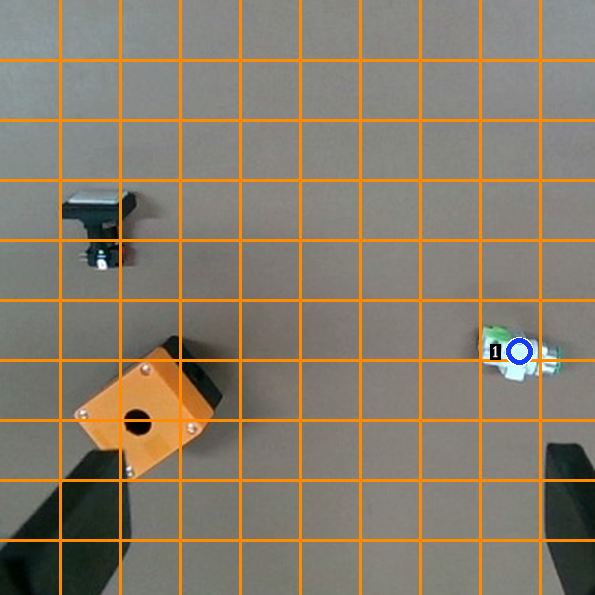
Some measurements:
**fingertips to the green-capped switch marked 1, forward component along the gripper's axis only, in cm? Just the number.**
38.1

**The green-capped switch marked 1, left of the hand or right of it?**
right

